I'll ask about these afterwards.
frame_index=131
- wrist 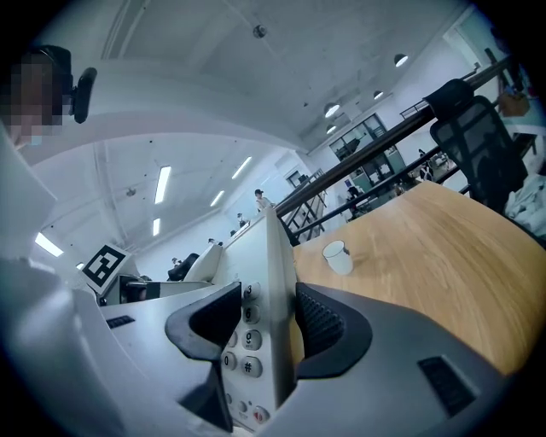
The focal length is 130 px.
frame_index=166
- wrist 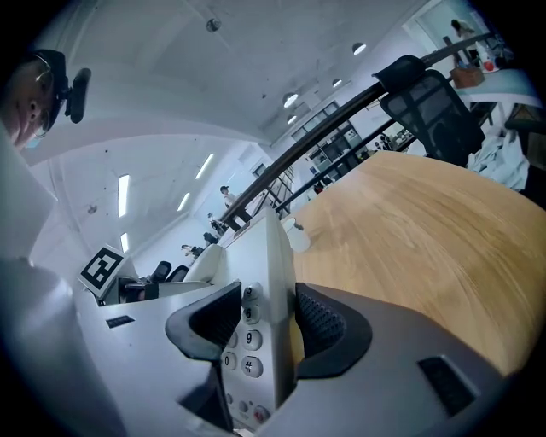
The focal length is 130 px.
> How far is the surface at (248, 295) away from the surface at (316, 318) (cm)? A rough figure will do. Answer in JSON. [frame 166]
{"value_cm": 6}
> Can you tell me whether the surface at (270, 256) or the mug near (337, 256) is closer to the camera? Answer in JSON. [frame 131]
{"value": "surface at (270, 256)"}
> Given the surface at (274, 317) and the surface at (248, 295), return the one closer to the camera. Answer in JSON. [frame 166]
{"value": "surface at (274, 317)"}
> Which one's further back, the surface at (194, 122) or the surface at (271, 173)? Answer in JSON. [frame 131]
{"value": "surface at (271, 173)"}
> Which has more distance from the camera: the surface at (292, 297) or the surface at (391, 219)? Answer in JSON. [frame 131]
{"value": "surface at (391, 219)"}
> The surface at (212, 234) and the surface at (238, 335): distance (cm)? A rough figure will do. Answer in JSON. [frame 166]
{"value_cm": 635}
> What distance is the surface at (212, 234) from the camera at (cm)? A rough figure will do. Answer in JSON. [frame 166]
{"value_cm": 577}
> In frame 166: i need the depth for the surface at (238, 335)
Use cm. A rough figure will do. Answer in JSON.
{"value_cm": 9}
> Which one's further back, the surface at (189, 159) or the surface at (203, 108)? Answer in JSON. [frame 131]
{"value": "surface at (189, 159)"}
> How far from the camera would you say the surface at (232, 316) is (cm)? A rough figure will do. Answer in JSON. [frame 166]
{"value_cm": 8}
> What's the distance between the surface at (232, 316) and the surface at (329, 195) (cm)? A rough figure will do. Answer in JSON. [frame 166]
{"value_cm": 55}
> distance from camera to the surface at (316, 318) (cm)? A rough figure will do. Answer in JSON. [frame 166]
{"value_cm": 6}
